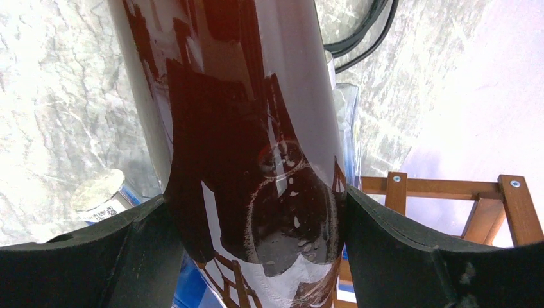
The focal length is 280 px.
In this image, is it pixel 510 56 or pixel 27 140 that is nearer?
pixel 27 140

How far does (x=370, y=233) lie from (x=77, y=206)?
158mm

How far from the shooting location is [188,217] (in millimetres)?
96

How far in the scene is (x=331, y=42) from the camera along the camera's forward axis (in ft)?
0.89

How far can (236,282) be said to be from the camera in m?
0.10

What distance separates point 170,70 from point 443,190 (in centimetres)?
29.5

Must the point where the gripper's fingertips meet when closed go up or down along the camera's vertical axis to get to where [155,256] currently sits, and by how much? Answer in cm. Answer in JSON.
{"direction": "down", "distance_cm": 1.7}

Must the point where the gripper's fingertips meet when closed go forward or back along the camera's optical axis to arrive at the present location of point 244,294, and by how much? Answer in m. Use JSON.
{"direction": "back", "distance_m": 0.041}

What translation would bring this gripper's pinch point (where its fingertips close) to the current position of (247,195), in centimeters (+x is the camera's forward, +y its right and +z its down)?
(-6.3, -0.3, -0.6)

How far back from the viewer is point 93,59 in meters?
0.19

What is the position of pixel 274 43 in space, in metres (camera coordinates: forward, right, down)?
(0.075, -0.001, -0.029)

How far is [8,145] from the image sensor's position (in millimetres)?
194

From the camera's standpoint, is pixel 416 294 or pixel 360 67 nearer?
pixel 416 294

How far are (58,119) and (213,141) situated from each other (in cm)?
18.7

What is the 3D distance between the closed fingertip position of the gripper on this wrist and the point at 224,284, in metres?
0.06

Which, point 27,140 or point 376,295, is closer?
point 376,295

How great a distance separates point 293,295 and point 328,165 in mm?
55

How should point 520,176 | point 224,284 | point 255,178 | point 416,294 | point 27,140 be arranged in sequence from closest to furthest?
point 416,294
point 255,178
point 224,284
point 27,140
point 520,176

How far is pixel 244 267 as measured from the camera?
0.10m

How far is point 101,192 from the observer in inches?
6.44

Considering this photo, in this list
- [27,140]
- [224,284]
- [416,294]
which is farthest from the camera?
[27,140]

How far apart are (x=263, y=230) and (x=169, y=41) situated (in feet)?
0.20

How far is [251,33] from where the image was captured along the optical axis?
2.79 inches

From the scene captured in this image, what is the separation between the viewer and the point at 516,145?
0.34 metres

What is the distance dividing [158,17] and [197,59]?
14 millimetres

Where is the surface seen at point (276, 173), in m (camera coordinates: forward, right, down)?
(0.085, 0.000, 0.006)

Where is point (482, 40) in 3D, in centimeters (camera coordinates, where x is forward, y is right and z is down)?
(36.4, 27.2, -14.8)
